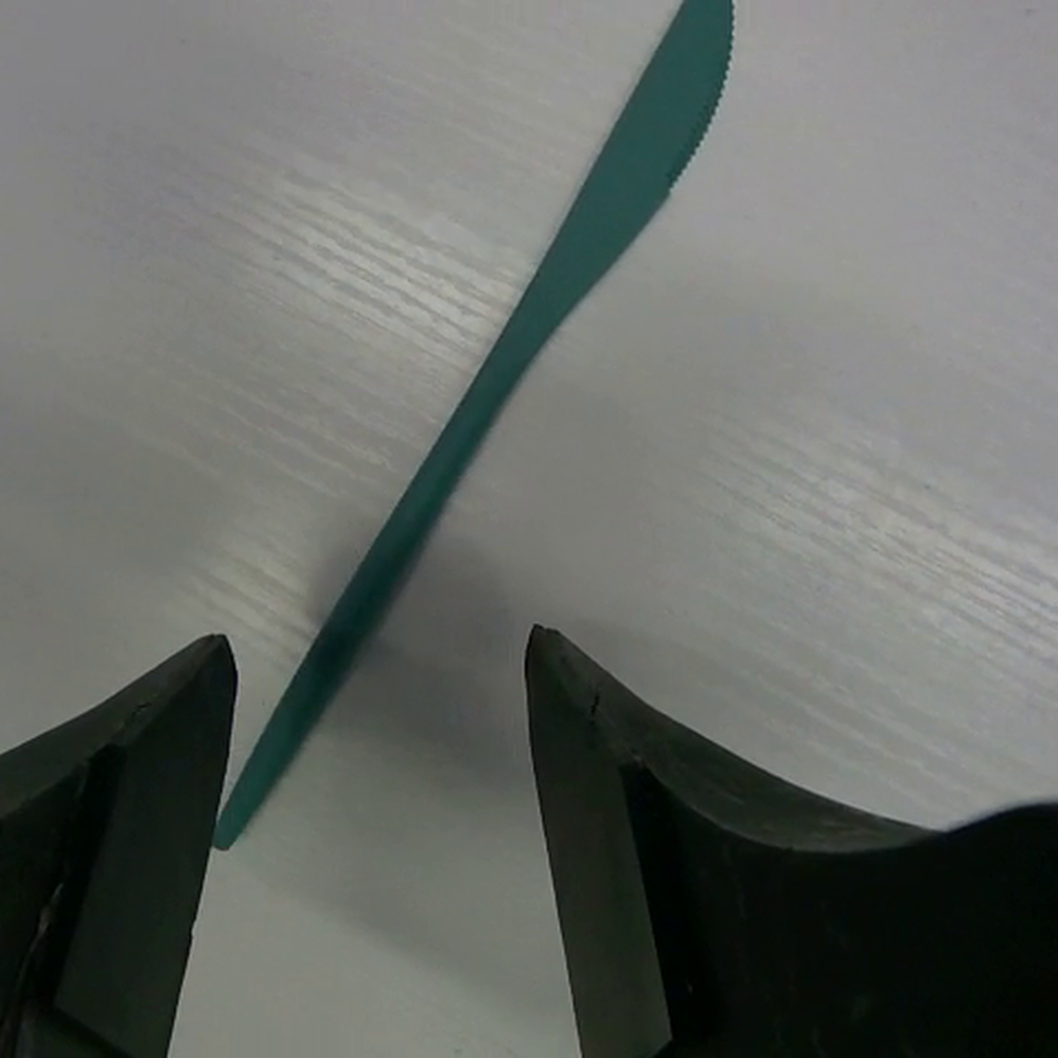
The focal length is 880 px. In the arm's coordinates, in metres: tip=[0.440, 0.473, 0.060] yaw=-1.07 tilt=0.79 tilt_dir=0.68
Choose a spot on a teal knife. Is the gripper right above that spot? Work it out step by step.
Teal knife: at (538, 331)
Where the gripper would land: (406, 618)
Offset right in the picture ≈ 0.026 m
Offset up in the picture ≈ 0.055 m
Picture right, in the arm's axes = (cos(yaw), sin(yaw)) = (cos(-1.07), sin(-1.07)) = (0.480, -0.877)
Picture up, in the arm's axes = (-sin(yaw), cos(yaw)) = (0.877, 0.480)
Move = offset right · picture right + offset up · picture up = 0.026 · (0.480, -0.877) + 0.055 · (0.877, 0.480) = (0.061, 0.004) m
Goal = tip + move = (0.440, 0.473) + (0.061, 0.004) = (0.501, 0.477) m
Distance to move = √(0.061² + 0.004²) = 0.061 m
Lined up (within 0.02 m)? 0.061 ≥ 0.02, so no
